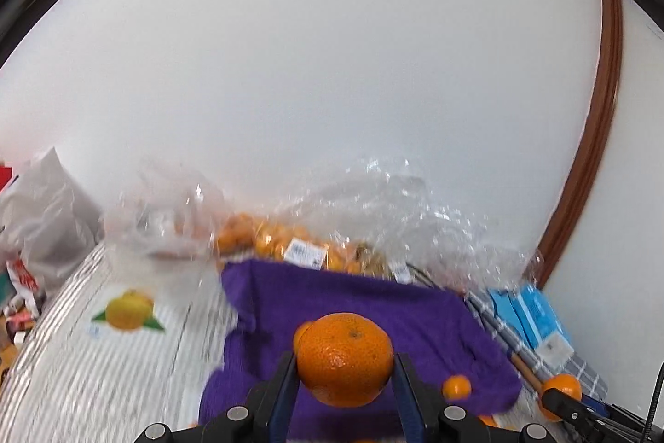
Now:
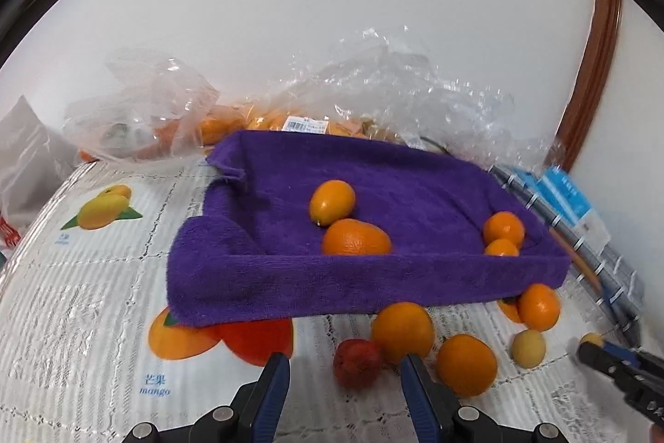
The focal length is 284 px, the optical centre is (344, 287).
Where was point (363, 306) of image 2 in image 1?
[337, 440]
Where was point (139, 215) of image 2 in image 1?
[163, 328]
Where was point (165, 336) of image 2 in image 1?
out of view
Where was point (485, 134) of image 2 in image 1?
[468, 254]
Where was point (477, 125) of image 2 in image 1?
[462, 246]
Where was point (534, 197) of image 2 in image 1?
[501, 325]
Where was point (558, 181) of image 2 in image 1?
[530, 300]
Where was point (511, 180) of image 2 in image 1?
[483, 310]
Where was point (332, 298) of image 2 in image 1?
[315, 435]
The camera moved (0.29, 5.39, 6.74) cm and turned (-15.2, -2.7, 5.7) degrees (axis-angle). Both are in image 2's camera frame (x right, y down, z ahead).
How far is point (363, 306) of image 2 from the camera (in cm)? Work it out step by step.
In image 1: (337, 440)
Lens distortion: too large to triangulate
Depth ~ 16.4 cm
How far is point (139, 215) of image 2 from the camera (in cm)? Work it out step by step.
In image 1: (163, 328)
Lens distortion: too large to triangulate
Depth ~ 18.5 cm
